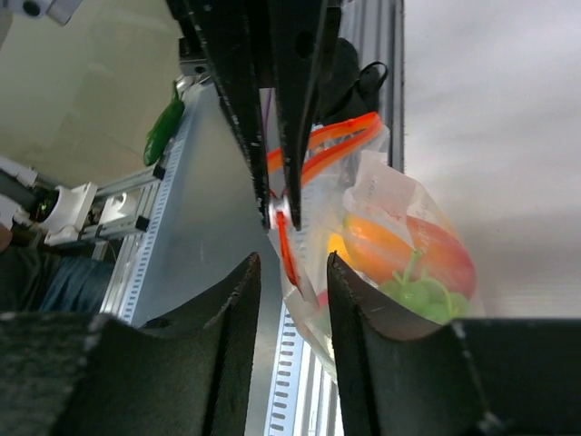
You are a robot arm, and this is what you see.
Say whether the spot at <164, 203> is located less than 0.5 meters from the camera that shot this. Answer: no
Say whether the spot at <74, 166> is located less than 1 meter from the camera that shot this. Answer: no
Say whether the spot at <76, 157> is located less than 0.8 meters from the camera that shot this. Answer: no
